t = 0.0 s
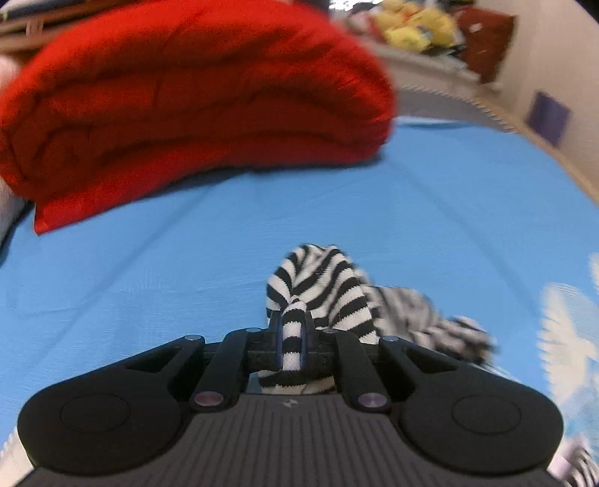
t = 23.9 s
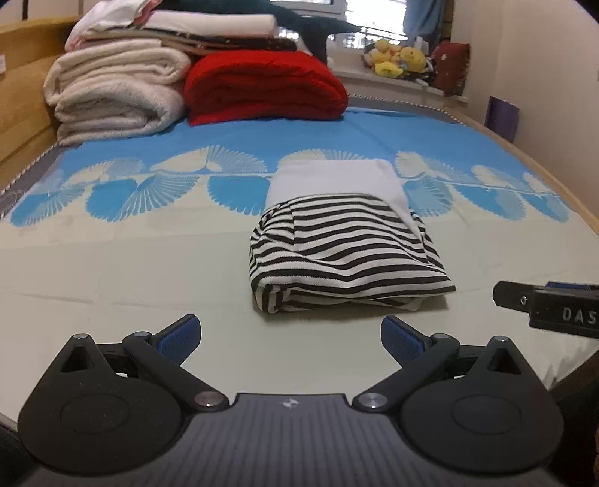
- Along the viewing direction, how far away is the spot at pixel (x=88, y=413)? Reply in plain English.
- The spot at pixel (x=88, y=413) sits about 1.7 in away.
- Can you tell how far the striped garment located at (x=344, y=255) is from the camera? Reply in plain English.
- 12.4 in.
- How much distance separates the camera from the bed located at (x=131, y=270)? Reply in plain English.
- Depth: 14.3 in.
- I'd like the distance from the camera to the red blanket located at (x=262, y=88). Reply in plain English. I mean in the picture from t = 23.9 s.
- 32.0 in or so.
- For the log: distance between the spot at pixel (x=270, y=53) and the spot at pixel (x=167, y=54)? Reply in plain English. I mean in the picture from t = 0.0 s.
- Straight line: 3.8 in.
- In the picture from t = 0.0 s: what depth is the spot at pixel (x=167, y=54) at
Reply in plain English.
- About 7.1 in.
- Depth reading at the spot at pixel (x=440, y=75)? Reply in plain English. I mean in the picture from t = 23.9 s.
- 50.5 in, roughly.
